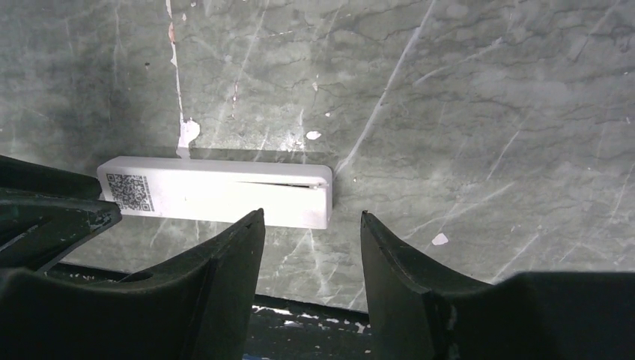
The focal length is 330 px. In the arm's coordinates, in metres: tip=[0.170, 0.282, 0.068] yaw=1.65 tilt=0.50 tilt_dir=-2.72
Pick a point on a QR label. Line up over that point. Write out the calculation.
QR label: at (129, 185)
Spot straight below the gripper: (325, 186)
Gap right in the image ≈ -0.126 m
Gap up in the image ≈ -0.009 m
Image right, in the arm's axes = (cos(yaw), sin(yaw)) = (cos(1.65), sin(1.65)) = (-0.079, 0.997)
Image up, in the arm's axes = (-sin(yaw), cos(yaw)) = (-0.997, -0.079)
Move = gap right · image right + gap up · image up = -0.126 · (-0.079, 0.997) + (-0.009) · (-0.997, -0.079) = (0.019, -0.125) m
Goal = tip + move = (0.170, 0.282) + (0.019, -0.125) = (0.189, 0.157) m
Length of the move = √(0.019² + (-0.125)²) = 0.126 m
Already lined up (within 0.02 m)? 0.126 ≥ 0.02, so no
